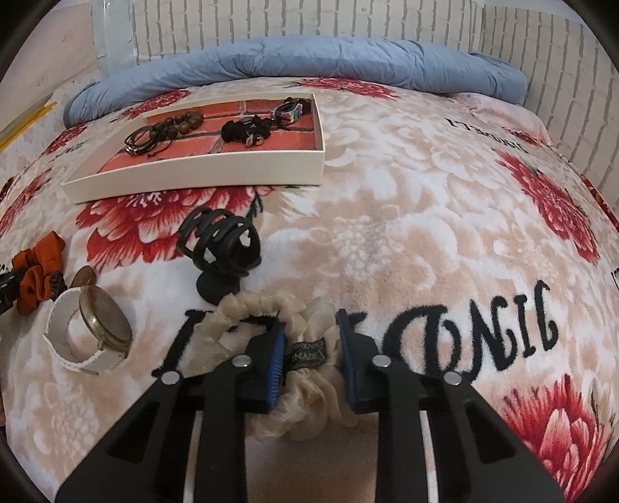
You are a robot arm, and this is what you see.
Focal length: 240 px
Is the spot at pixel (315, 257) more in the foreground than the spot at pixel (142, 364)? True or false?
false

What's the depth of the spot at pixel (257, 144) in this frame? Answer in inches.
9.9

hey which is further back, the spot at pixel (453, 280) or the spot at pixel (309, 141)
spot at pixel (309, 141)

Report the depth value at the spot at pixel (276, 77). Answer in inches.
23.6

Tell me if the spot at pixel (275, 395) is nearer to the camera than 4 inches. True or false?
true

